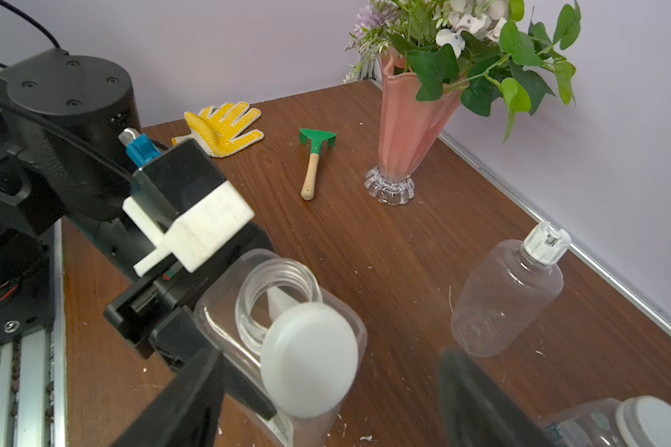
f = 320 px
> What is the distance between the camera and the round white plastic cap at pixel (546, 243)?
31.2 centimetres
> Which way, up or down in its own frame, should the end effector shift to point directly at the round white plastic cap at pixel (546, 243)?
down
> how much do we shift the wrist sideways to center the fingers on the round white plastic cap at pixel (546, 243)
21.8 centimetres to the right
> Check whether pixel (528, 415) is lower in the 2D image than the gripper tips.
yes
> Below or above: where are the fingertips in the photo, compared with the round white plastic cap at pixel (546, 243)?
below
